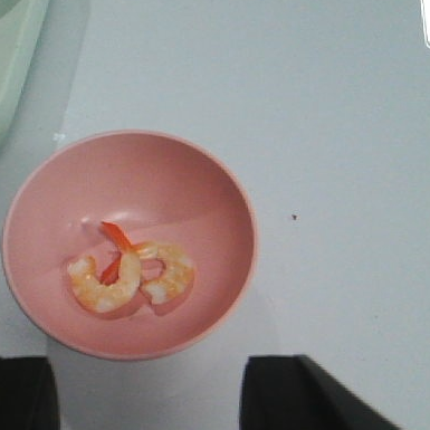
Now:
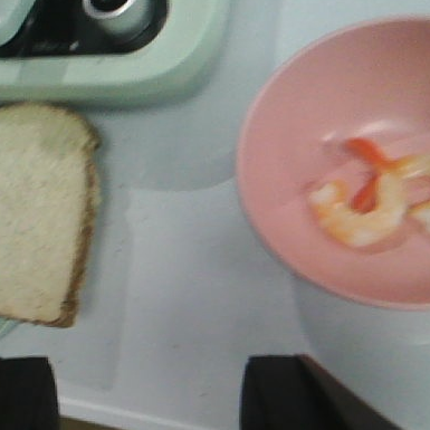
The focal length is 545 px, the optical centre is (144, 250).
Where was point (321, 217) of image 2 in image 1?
[74, 286]
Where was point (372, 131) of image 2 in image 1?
[121, 218]
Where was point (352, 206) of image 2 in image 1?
[100, 278]
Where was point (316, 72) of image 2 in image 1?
[77, 165]
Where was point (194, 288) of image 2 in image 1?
out of view
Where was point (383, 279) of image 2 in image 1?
[118, 339]
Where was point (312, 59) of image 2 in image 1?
[74, 155]
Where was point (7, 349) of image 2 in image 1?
out of view
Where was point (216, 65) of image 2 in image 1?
[2, 150]
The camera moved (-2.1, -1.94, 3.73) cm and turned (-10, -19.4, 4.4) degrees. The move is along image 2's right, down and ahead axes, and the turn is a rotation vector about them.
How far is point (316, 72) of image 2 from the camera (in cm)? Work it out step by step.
In image 1: (77, 165)
Lens distortion: small
With the camera's turn undone = (77, 165) rotated by (10, 19.4, -4.4) degrees = (255, 59)
Shift in x = 255 - 316 = -61 px
Pixels from centre = 255 - 144 = 111 px
Depth = (focal length * move right - pixels from centre * move ahead) / shift = (545 * (-2.1) - 111 * 3.73) / (-61) = (-1144.5 - 414.03) / (-61) = -1558.53 / (-61) = 25.5 cm
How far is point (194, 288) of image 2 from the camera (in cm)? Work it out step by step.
In image 1: out of view, so can't triangulate
Depth ≈ 30.5 cm
